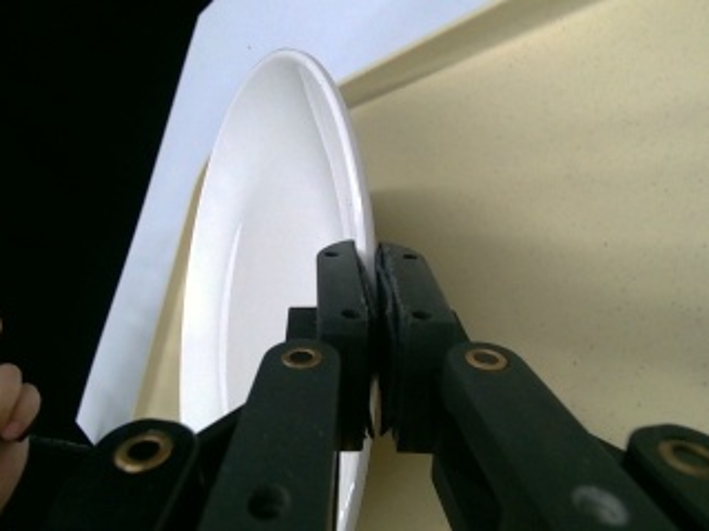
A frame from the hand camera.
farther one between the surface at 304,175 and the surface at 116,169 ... surface at 116,169
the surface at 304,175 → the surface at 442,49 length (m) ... 0.074
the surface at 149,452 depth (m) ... 0.059
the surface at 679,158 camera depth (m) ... 0.122
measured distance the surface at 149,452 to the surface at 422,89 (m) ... 0.185
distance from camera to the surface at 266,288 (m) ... 0.223
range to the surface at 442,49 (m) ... 0.192
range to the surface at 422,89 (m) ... 0.206
